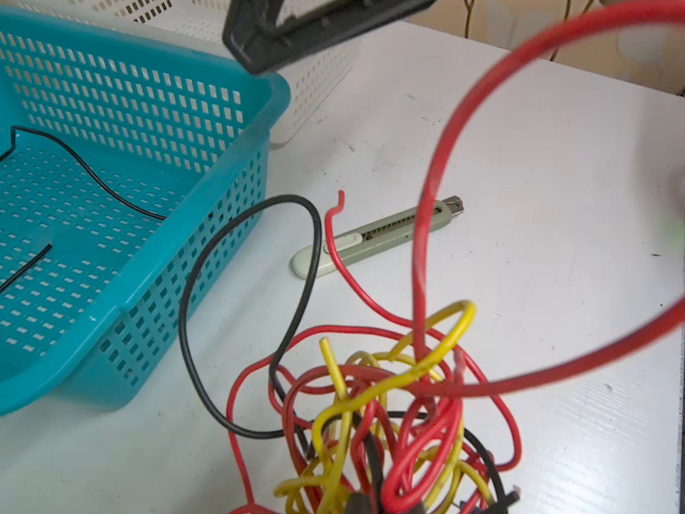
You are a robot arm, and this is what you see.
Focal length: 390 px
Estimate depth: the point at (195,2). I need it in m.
0.601
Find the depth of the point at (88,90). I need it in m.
0.386
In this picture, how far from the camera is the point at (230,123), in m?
0.342
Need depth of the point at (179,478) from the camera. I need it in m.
0.240
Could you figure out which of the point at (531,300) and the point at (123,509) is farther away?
point at (531,300)
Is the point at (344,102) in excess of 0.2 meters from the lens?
Yes
